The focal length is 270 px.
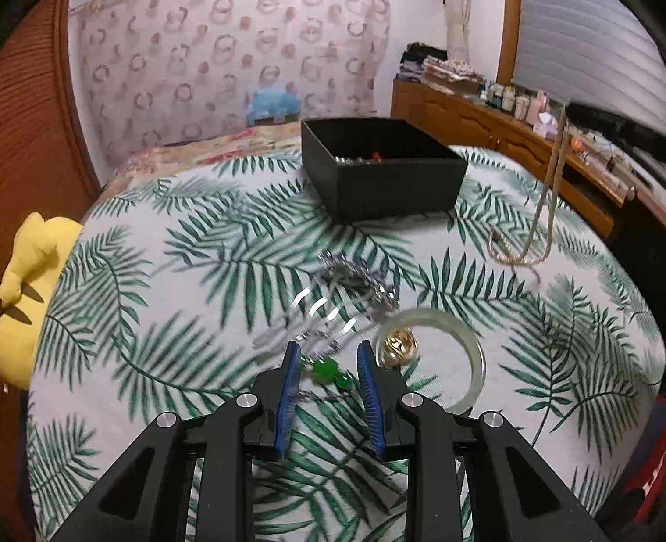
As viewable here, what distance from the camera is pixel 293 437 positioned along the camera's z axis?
0.114 m

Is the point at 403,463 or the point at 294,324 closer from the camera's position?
the point at 403,463

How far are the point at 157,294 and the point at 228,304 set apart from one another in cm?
6.1

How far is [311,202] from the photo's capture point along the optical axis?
24.9 cm

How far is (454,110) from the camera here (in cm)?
135.9

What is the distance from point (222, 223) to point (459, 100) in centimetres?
170.1

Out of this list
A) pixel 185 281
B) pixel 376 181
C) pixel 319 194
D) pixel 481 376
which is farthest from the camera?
pixel 319 194

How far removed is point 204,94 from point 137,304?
1993mm

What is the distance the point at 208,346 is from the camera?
145 mm

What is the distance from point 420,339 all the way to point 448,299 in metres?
0.042

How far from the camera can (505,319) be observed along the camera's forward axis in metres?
0.166

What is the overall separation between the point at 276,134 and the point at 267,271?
1.216 metres

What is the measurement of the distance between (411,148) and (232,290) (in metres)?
0.255

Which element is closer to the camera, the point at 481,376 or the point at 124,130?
the point at 481,376

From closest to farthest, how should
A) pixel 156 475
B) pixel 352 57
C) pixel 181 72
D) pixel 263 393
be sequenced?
pixel 156 475 < pixel 263 393 < pixel 181 72 < pixel 352 57

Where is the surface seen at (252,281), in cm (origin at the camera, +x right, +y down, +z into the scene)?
(-5.6, 0.7, 18.1)

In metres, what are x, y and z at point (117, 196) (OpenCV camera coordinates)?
(-0.293, -0.106, 0.271)

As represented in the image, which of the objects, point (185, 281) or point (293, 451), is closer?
point (293, 451)

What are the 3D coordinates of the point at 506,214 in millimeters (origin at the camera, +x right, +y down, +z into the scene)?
(201, -68, 262)

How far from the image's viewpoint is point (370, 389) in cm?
8.3

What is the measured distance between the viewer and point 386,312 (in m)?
0.169

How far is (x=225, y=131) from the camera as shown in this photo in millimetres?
1739

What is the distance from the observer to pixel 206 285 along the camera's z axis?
177 mm
